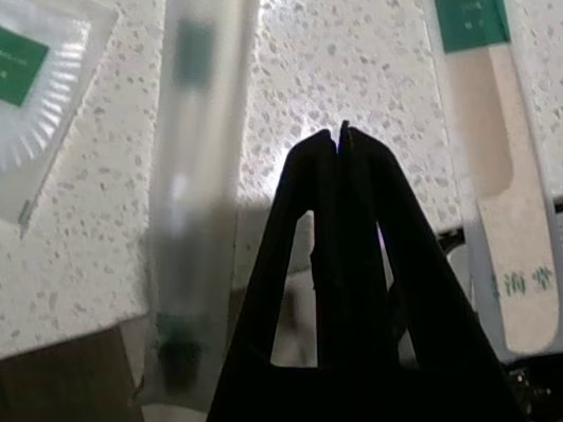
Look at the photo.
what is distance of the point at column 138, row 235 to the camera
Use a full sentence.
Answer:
From where the picture was taken, the point at column 138, row 235 is about 288 millimeters away.
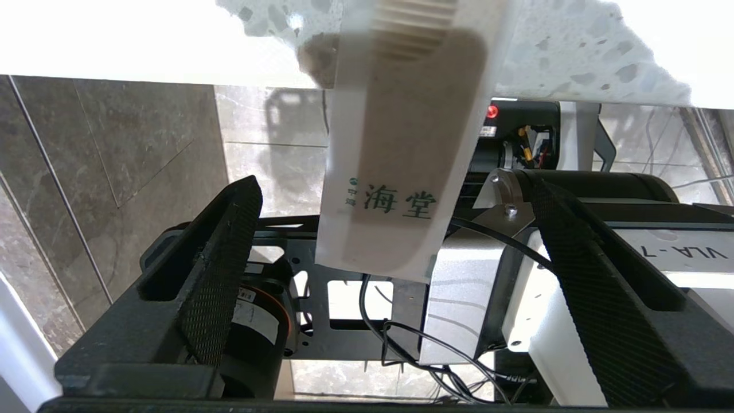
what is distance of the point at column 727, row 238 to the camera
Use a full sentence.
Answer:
From where the picture was taken, the point at column 727, row 238 is about 294 millimeters away.
